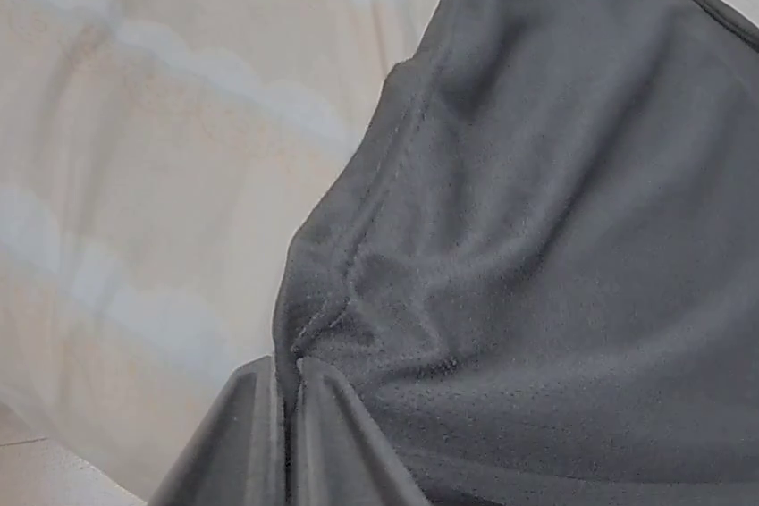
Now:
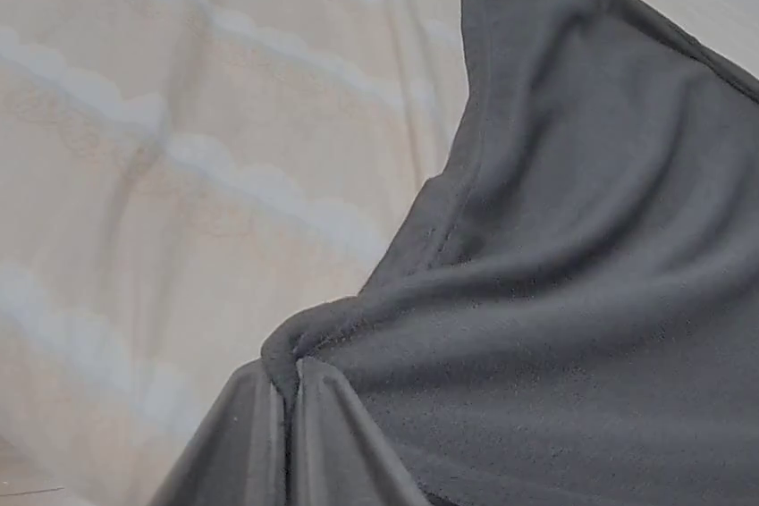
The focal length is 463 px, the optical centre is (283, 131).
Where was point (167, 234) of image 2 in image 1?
[109, 110]
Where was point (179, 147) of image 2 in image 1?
[128, 31]
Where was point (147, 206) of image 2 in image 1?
[89, 84]
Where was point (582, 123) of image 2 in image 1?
[559, 25]
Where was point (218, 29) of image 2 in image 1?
out of view
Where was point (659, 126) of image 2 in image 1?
[641, 35]
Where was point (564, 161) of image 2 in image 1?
[540, 56]
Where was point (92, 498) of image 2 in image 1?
[30, 407]
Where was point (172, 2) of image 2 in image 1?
out of view
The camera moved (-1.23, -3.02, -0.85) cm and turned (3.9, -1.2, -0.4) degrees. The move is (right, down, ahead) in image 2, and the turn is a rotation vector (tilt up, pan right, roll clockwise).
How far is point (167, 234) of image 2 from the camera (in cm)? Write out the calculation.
Same point in image 1: (109, 110)
Lens distortion: small
Corrected for the turn = (109, 110) rotated by (-3.9, 1.2, 0.4) degrees = (120, 140)
Shift in y = 140 − 234 = -94 px
Pixels from centre = 140 − 131 = 9 px
Depth = (focal length × move down − pixels from centre × move ahead) / shift = (463 × (-3.02) − 9 × (-0.85)) / (-94) = (-1398.26 − (-7.65)) / (-94) = -1390.61 / (-94) = 14.8 cm
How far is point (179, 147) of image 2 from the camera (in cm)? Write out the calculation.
Same point in image 1: (128, 31)
Lens distortion: small
Corrected for the turn = (128, 31) rotated by (-3.9, 1.2, 0.4) degrees = (141, 63)
Shift in y = 63 − 147 = -84 px
Pixels from centre = 63 − 131 = -68 px
Depth = (focal length × move down − pixels from centre × move ahead) / shift = (463 × (-3.02) − (-68) × (-0.85)) / (-84) = (-1398.26 − 57.8) / (-84) = -1456.06 / (-84) = 17.3 cm
